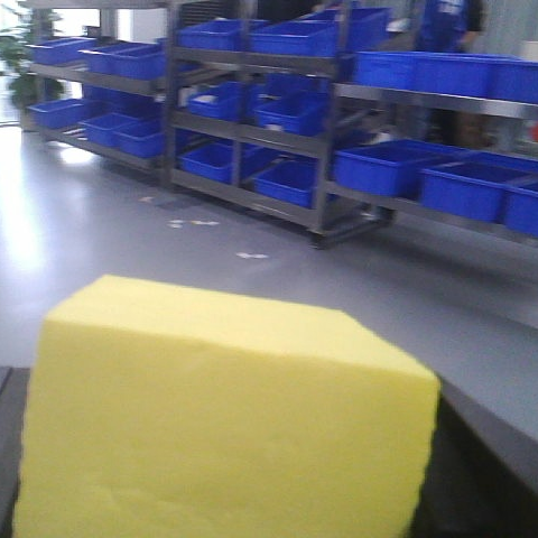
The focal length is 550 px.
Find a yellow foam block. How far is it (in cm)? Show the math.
Pixel: (220, 414)
Edges: (27, 402), (430, 446)
Span in pixels = √((430 - 27)² + (446 - 402)²) = 405 px
Actual span ≈ 6.0 cm
Distance = focal length × actual span / span in pixels = 550 × 6.0 / 405 = 8.1 cm
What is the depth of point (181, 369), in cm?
7.8
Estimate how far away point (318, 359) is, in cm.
7.8
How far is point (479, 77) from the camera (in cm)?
200.6
